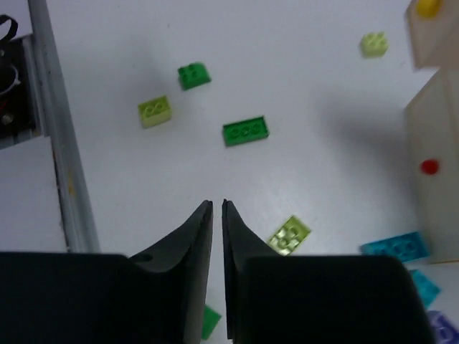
**If the arm adds an item to the right end of the row formed by the small dark green brick at (247, 130) and the small lime-yellow studded plastic brick at (374, 44), which one does it go next to, the small lime-yellow studded plastic brick at (374, 44) or the small dark green brick at (247, 130)?**
the small lime-yellow studded plastic brick

**Would a small pan to the right move the small lime-yellow studded plastic brick at (374, 44) closer to the edge of the picture?**
no

**Compared with the small dark green brick at (247, 130), does the small lime-yellow studded plastic brick at (374, 44) have more room between it and the photo's top edge?**
no

